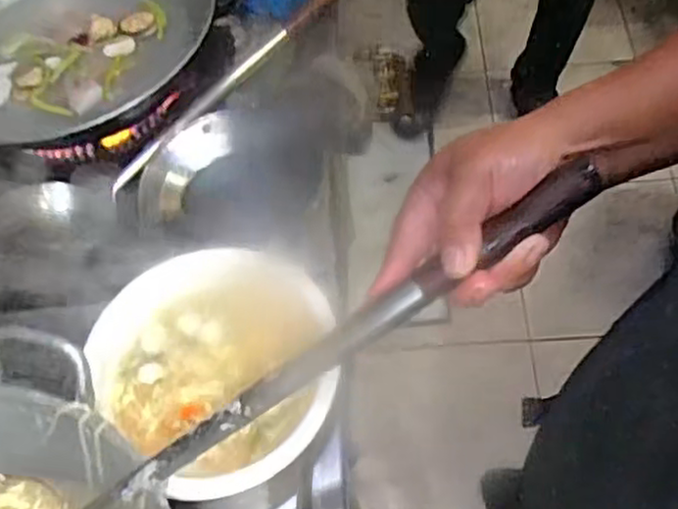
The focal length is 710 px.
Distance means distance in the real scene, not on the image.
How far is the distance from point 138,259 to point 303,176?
21.5 centimetres

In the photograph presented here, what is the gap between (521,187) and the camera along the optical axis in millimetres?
387

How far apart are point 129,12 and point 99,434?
0.581 meters

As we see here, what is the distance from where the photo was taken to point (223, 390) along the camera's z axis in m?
0.647

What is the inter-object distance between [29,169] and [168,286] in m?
0.261

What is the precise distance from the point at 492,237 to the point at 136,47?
0.663 metres

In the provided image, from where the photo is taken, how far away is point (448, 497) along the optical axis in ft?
4.828

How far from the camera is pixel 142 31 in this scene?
0.922 meters

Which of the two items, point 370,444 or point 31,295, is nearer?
point 31,295

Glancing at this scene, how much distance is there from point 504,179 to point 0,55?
0.758 m

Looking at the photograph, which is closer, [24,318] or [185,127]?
[24,318]

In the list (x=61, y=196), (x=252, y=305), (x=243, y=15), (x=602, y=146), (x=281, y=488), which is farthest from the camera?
(x=243, y=15)

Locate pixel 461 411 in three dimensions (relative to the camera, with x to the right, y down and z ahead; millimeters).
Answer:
(268, 341, 1513)

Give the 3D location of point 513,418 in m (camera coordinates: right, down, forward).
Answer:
(0.379, 0.354, 1.501)

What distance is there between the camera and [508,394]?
1.513 meters

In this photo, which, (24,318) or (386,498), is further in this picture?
(386,498)

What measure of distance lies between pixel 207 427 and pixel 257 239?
389 mm

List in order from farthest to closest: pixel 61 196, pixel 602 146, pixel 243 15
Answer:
pixel 243 15
pixel 61 196
pixel 602 146

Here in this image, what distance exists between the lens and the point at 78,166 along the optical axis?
2.826 feet

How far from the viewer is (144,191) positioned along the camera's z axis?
757mm

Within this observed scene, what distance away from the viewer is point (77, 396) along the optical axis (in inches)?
23.01

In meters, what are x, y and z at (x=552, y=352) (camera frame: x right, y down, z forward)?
(0.464, 0.214, 1.513)

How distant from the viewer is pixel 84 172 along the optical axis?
0.860 m
